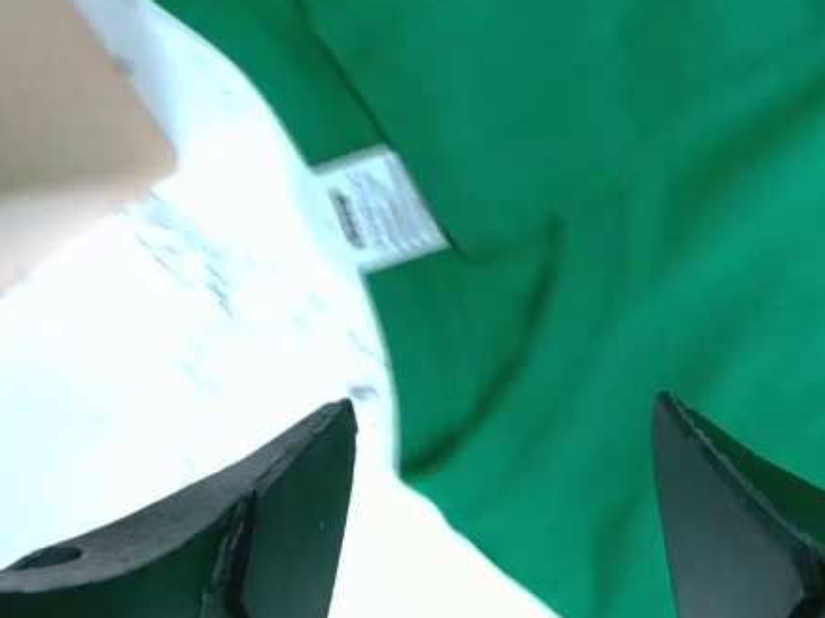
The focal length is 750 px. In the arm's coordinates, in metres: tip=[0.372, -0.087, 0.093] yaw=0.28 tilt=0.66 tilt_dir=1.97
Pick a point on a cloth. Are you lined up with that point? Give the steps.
Cloth: at (748, 137)
Spot straight below the gripper: (526, 329)
Error right in the picture ≈ 0.062 m
Error up in the picture ≈ 0.056 m
Picture right, in the arm's axes = (cos(yaw), sin(yaw)) = (cos(0.28), sin(0.28)) = (0.961, 0.276)
Picture up, in the arm's axes = (-sin(yaw), cos(yaw)) = (-0.276, 0.961)
Move = error right × picture right + error up × picture up = 0.062 × (0.961, 0.276) + 0.056 × (-0.276, 0.961) = (0.044, 0.071) m
Goal = tip + move = (0.372, -0.087) + (0.044, 0.071) = (0.416, -0.016) m
Length of the move = √(0.044² + 0.071²) = 0.084 m
Lined up (within 0.02 m)? 0.084 ≥ 0.02, so no
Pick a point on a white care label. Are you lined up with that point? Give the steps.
White care label: at (386, 222)
Spot straight below the gripper: (526, 329)
Error right in the picture ≈ -0.041 m
Error up in the picture ≈ 0.032 m
Picture right, in the arm's axes = (cos(yaw), sin(yaw)) = (cos(0.28), sin(0.28)) = (0.961, 0.276)
Picture up, in the arm's axes = (-sin(yaw), cos(yaw)) = (-0.276, 0.961)
Move = error right × picture right + error up × picture up = -0.041 × (0.961, 0.276) + 0.032 × (-0.276, 0.961) = (-0.048, 0.019) m
Goal = tip + move = (0.372, -0.087) + (-0.048, 0.019) = (0.324, -0.068) m
Length of the move = √((-0.048)² + 0.019²) = 0.052 m
Lined up (within 0.02 m)? 0.052 ≥ 0.02, so no
